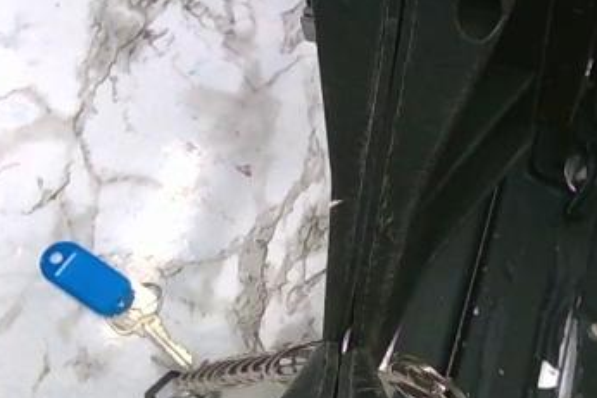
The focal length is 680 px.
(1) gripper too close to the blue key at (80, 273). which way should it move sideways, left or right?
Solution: right
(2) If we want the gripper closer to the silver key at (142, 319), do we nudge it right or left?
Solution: left
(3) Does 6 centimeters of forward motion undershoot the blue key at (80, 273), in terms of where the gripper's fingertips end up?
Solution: yes
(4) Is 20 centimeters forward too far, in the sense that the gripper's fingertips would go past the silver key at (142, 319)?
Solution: yes
